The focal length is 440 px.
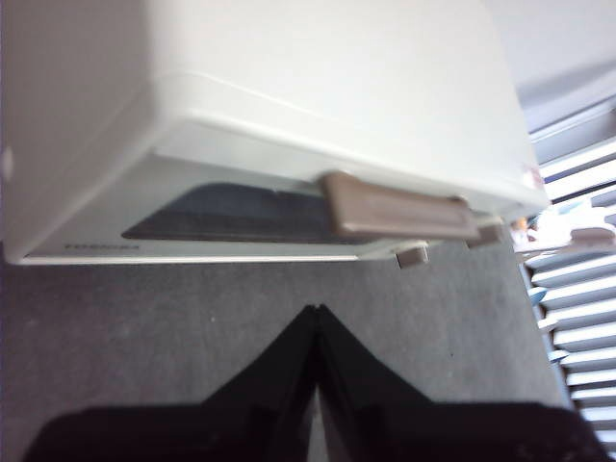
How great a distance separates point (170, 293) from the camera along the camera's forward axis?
32.3 cm

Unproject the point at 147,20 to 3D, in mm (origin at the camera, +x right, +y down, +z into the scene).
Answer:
(-47, -60, 124)

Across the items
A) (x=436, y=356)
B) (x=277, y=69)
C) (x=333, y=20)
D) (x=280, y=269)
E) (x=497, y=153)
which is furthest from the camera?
(x=436, y=356)

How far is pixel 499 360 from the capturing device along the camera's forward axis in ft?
2.242

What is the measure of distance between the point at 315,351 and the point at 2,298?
22.5 centimetres

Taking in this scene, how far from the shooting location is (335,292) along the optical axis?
1.483ft

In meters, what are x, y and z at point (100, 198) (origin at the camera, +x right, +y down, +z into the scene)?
(-0.083, -0.013, 0.170)

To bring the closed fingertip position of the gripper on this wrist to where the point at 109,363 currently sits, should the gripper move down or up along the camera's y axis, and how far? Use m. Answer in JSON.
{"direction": "down", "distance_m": 0.054}

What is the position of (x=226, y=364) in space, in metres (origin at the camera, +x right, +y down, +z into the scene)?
(-0.068, 0.103, 0.339)

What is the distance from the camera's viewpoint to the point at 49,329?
26.1 centimetres

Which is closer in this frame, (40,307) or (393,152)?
(393,152)

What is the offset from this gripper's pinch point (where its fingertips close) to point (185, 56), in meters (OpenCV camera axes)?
(-0.038, -0.080, 0.002)

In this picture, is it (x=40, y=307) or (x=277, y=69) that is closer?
(x=277, y=69)

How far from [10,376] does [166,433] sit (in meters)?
0.246

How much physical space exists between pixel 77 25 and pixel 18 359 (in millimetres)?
188

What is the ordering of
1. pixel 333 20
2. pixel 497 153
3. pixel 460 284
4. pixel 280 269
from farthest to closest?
pixel 460 284, pixel 280 269, pixel 497 153, pixel 333 20

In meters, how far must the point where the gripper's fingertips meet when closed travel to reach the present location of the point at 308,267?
0.311

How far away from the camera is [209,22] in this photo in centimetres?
13.4

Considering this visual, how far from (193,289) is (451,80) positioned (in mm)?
236

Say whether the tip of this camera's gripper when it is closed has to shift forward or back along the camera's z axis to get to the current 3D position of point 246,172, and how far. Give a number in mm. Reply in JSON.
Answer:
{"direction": "forward", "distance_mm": 46}

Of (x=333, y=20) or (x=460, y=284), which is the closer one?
(x=333, y=20)

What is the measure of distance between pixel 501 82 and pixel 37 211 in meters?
0.345

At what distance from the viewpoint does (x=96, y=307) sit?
11.16 inches

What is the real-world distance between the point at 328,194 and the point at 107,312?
18.8 cm

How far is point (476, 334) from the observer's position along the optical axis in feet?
2.145

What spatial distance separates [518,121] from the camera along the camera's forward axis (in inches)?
14.38

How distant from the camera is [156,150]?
0.138 metres
